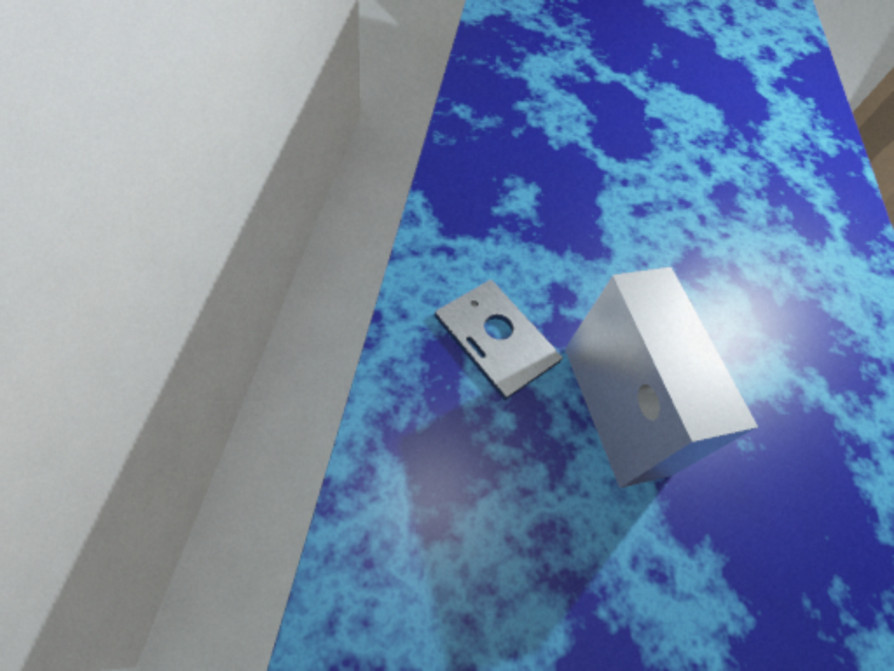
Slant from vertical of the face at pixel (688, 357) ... 90°
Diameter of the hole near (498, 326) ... 4.0 centimeters
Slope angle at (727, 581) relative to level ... 0°
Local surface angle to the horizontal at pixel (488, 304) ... 1°
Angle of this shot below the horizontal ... 59°
